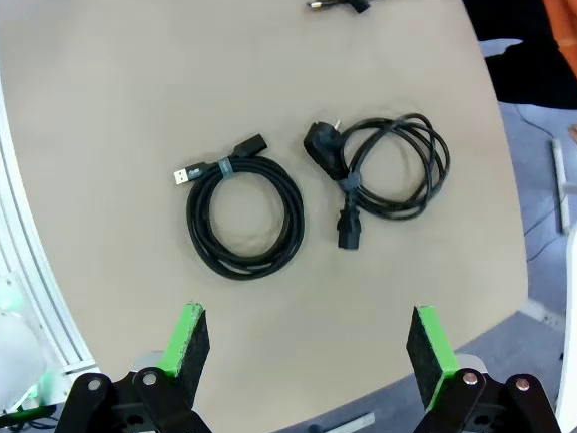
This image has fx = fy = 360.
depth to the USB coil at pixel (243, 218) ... 38.2 cm
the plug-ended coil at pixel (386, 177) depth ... 40.6 cm
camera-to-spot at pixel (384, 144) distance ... 40.1 cm
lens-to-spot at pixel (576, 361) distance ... 56.0 cm
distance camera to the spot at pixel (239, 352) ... 39.9 cm
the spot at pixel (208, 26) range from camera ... 35.0 cm
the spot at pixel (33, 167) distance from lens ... 33.2 cm
